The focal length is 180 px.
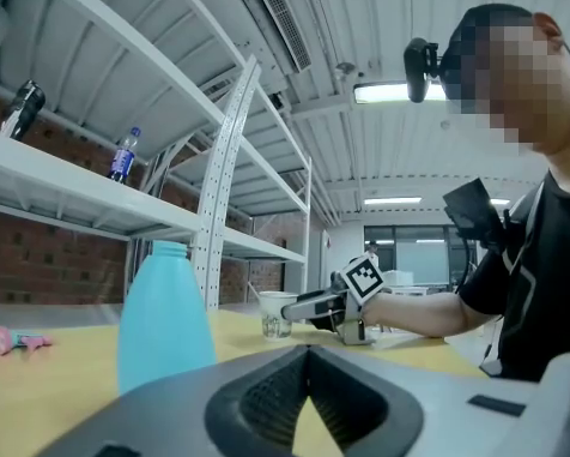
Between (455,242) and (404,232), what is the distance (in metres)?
1.54

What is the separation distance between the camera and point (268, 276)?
7.108 feet

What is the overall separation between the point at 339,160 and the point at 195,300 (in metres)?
3.30

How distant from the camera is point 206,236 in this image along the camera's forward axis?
0.57 m

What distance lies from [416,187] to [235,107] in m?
3.62

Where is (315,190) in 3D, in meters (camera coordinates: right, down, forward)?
(0.564, -0.733, 3.386)

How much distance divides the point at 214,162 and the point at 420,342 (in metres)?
0.78

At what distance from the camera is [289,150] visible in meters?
1.42

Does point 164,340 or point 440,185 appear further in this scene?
point 440,185

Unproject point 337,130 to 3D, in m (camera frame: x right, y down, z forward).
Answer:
(0.693, -1.404, 2.374)

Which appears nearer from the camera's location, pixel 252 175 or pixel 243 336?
pixel 243 336

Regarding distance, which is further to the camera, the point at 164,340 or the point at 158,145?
the point at 158,145

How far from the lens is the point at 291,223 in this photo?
2909 millimetres

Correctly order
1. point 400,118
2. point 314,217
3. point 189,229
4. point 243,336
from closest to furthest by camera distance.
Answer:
point 243,336, point 189,229, point 400,118, point 314,217

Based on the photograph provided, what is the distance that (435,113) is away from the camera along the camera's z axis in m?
1.66

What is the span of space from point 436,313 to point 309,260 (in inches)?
80.76

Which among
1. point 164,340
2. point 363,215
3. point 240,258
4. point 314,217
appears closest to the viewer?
point 164,340

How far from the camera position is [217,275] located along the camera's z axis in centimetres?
60.3

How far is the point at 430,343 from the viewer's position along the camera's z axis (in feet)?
0.75

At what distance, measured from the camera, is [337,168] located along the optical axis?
326.2cm

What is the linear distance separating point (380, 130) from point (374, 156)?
2.006 feet

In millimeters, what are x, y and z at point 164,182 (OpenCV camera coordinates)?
(-735, -293, 1031)

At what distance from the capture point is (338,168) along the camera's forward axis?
325.8 cm
